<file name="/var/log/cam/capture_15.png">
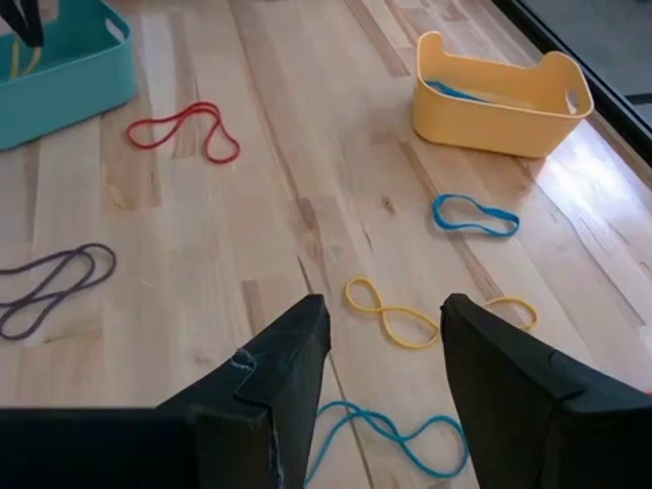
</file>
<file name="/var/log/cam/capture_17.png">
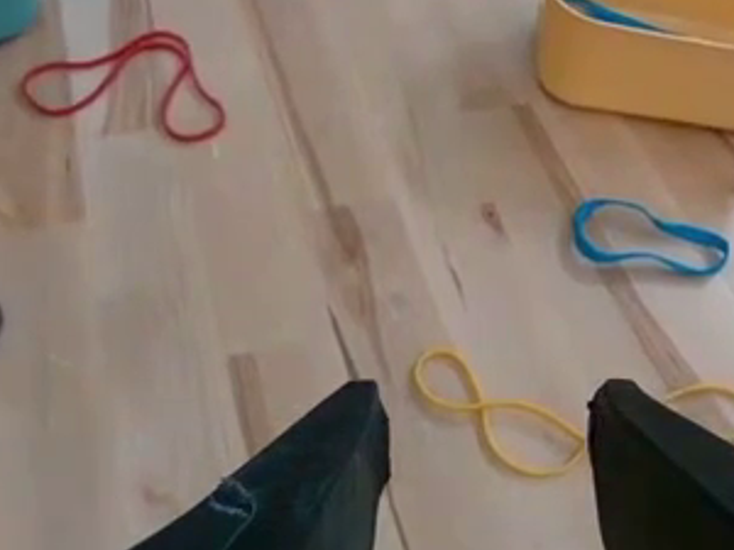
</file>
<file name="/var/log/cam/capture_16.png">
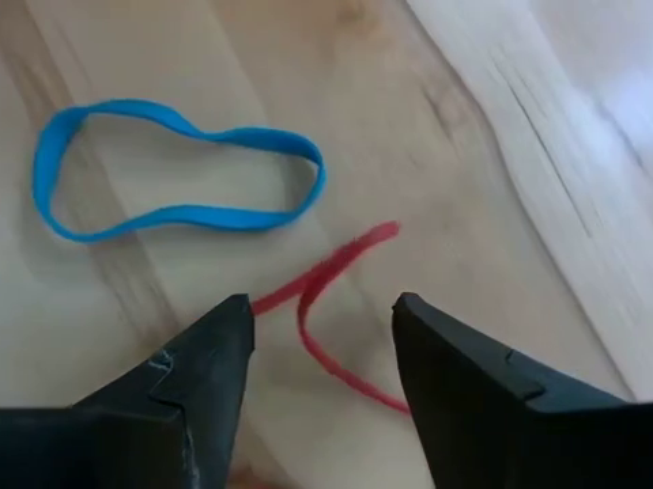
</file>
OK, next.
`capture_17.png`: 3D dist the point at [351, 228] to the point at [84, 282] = 111 millimeters
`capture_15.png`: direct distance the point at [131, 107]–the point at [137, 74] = 52 millimeters
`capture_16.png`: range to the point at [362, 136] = 123 millimeters
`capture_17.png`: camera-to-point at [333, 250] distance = 343 millimeters
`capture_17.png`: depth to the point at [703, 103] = 384 millimeters
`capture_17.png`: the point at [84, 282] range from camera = 326 millimeters
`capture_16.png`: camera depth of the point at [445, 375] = 82 millimeters
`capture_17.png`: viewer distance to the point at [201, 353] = 310 millimeters
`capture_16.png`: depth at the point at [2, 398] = 99 millimeters
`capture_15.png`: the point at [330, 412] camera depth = 263 millimeters
